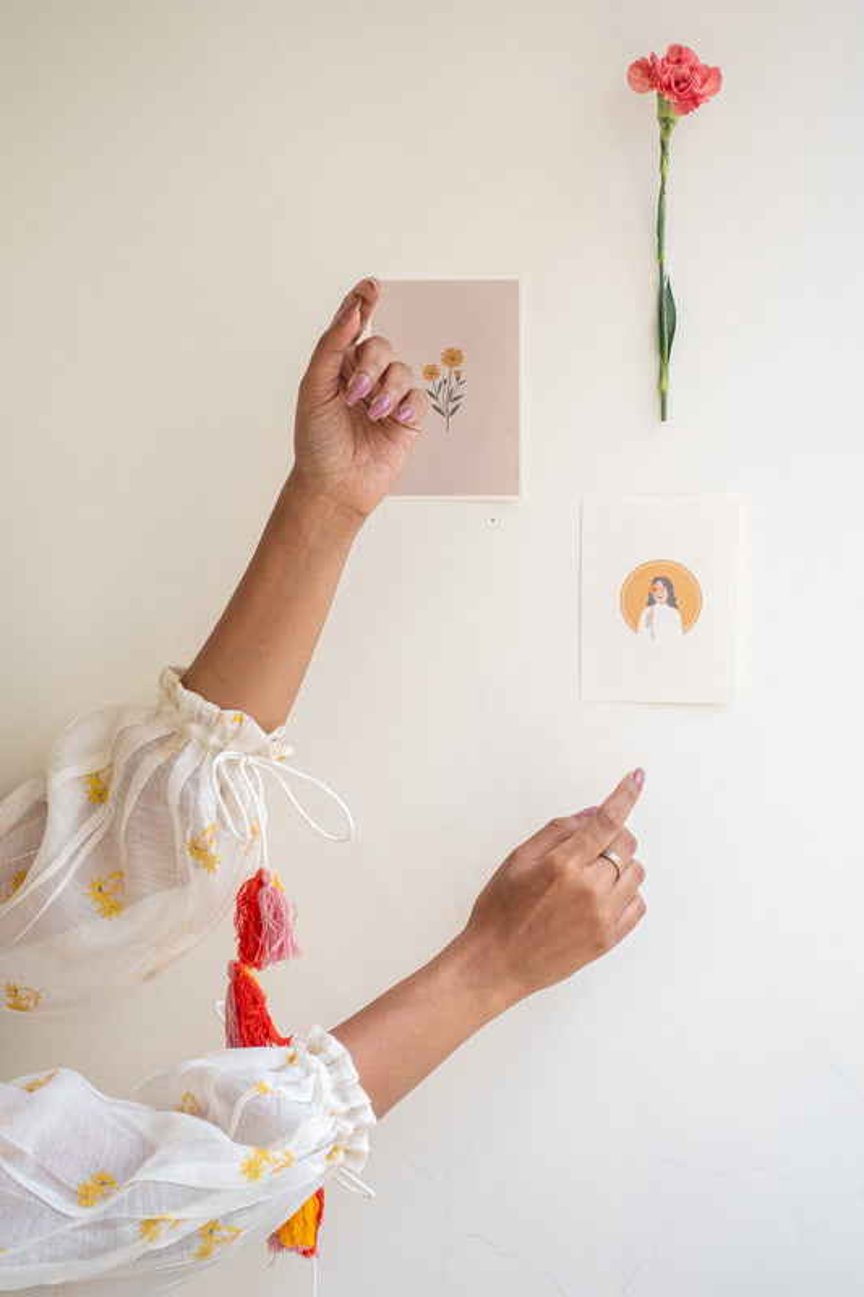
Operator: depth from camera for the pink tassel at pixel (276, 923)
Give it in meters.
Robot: 0.922
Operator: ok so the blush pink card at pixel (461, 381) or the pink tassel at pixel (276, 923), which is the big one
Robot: blush pink card
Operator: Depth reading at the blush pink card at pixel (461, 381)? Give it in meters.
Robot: 1.050
